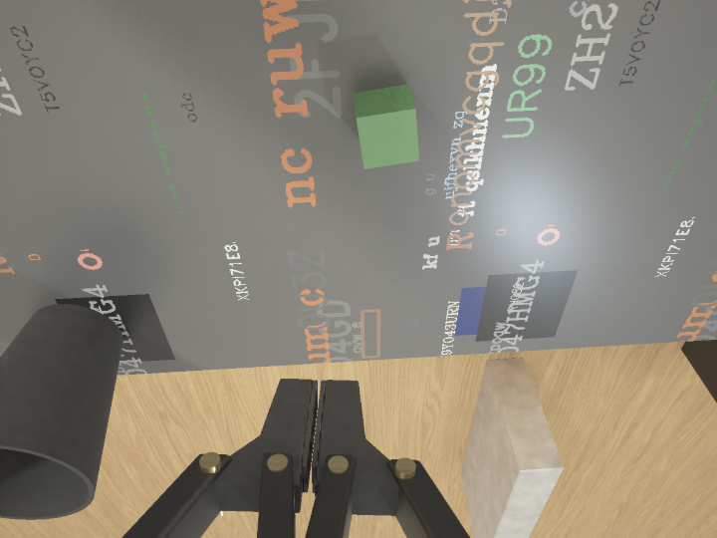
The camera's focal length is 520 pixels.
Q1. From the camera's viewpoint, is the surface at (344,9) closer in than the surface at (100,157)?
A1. yes

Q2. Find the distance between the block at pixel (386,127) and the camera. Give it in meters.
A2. 0.243

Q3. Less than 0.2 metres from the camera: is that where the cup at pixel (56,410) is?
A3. no

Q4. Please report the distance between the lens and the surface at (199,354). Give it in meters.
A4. 0.387

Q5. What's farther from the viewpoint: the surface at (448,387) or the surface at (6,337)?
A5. surface at (448,387)

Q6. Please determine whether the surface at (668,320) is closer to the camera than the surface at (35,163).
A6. no

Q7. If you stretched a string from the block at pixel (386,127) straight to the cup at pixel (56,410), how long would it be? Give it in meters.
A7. 0.233

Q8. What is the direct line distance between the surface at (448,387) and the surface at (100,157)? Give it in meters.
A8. 1.764

